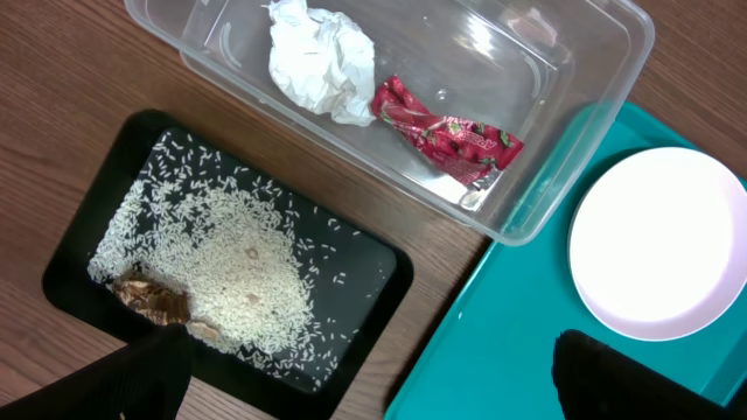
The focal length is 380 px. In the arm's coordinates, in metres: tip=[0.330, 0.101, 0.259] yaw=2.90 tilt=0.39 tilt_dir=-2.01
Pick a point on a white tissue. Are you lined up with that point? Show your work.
White tissue: at (322, 47)
Where the gripper would land: (352, 225)
Offset right in the picture ≈ -0.024 m
Offset up in the picture ≈ 0.149 m
Picture right, in the arm's axes = (cos(yaw), sin(yaw)) = (cos(2.90), sin(2.90)) = (-0.971, 0.239)
Picture up, in the arm's axes = (-sin(yaw), cos(yaw)) = (-0.239, -0.971)
Move = offset right × picture right + offset up × picture up = -0.024 × (-0.971, 0.239) + 0.149 × (-0.239, -0.971) = (-0.012, -0.150) m
Goal = tip + move = (0.330, 0.101) + (-0.012, -0.150) = (0.318, -0.049) m
Distance to move = √((-0.012)² + (-0.150)²) = 0.150 m
Lined up (within 0.02 m)? 0.150 ≥ 0.02, so no
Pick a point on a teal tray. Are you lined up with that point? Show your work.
Teal tray: at (481, 378)
Where the gripper would land: (352, 225)
Offset right in the picture ≈ 0.130 m
Offset up in the picture ≈ -0.154 m
Picture right, in the arm's axes = (cos(yaw), sin(yaw)) = (cos(2.90), sin(2.90)) = (-0.971, 0.239)
Picture up, in the arm's axes = (-sin(yaw), cos(yaw)) = (-0.239, -0.971)
Move = offset right × picture right + offset up × picture up = 0.130 × (-0.971, 0.239) + (-0.154) × (-0.239, -0.971) = (-0.089, 0.181) m
Goal = tip + move = (0.330, 0.101) + (-0.089, 0.181) = (0.241, 0.282) m
Distance to move = √((-0.089)² + 0.181²) = 0.202 m
Lined up (within 0.02 m)? 0.202 ≥ 0.02, so no
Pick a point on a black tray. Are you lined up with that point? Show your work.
Black tray: at (358, 303)
Where the gripper would land: (352, 225)
Offset right in the picture ≈ 0.007 m
Offset up in the picture ≈ -0.075 m
Picture right, in the arm's axes = (cos(yaw), sin(yaw)) = (cos(2.90), sin(2.90)) = (-0.971, 0.239)
Picture up, in the arm's axes = (-sin(yaw), cos(yaw)) = (-0.239, -0.971)
Move = offset right × picture right + offset up × picture up = 0.007 × (-0.971, 0.239) + (-0.075) × (-0.239, -0.971) = (0.011, 0.074) m
Goal = tip + move = (0.330, 0.101) + (0.011, 0.074) = (0.341, 0.175) m
Distance to move = √(0.011² + 0.074²) = 0.075 m
Lined up (within 0.02 m)? 0.075 ≥ 0.02, so no
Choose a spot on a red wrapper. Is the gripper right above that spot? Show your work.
Red wrapper: at (468, 147)
Where the gripper would land: (352, 225)
Offset right in the picture ≈ 0.093 m
Offset up in the picture ≈ 0.069 m
Picture right, in the arm's axes = (cos(yaw), sin(yaw)) = (cos(2.90), sin(2.90)) = (-0.971, 0.239)
Picture up, in the arm's axes = (-sin(yaw), cos(yaw)) = (-0.239, -0.971)
Move = offset right × picture right + offset up × picture up = 0.093 × (-0.971, 0.239) + 0.069 × (-0.239, -0.971) = (-0.107, -0.045) m
Goal = tip + move = (0.330, 0.101) + (-0.107, -0.045) = (0.223, 0.056) m
Distance to move = √((-0.107)² + (-0.045)²) = 0.116 m
Lined up (within 0.02 m)? 0.116 ≥ 0.02, so no
